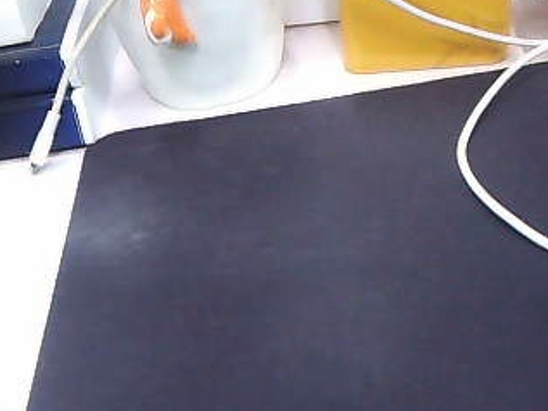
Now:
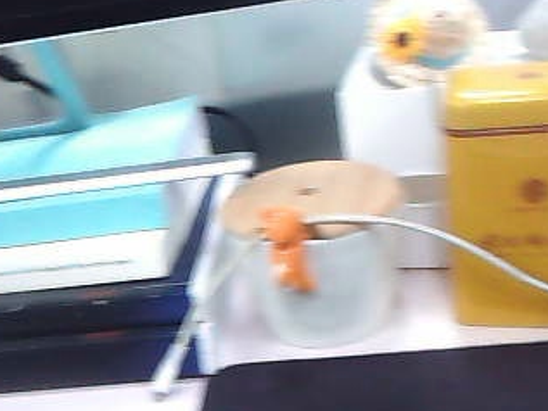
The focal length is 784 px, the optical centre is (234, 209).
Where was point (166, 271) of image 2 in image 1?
[29, 35]
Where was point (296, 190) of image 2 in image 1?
out of view
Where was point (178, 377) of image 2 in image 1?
[54, 148]
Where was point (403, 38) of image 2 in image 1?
out of view
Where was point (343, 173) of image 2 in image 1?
out of view
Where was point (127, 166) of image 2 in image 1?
out of view
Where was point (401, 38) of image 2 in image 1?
out of view
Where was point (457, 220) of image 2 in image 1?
out of view
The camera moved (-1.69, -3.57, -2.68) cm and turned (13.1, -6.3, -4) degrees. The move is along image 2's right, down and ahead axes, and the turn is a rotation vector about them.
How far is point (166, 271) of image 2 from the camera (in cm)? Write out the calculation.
Same point in image 1: (29, 35)
Lens distortion: small
With the camera's turn undone = (29, 35) rotated by (-13.1, 6.3, 4) degrees = (129, 209)
Parallax in y = 209 − 271 = -62 px
Pixels from centre = 209 − 209 = 0 px
Depth = (focal length × move down − pixels from centre × move ahead) / parallax = (784 × (-3.57) − 0 × (-2.68)) / (-62) = (-2798.88 − 0) / (-62) = -2798.88 / (-62) = 45.1 cm
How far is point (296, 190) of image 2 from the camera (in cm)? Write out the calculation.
Same point in image 1: out of view, so can't triangulate
Depth by eye ≈ 44.9 cm
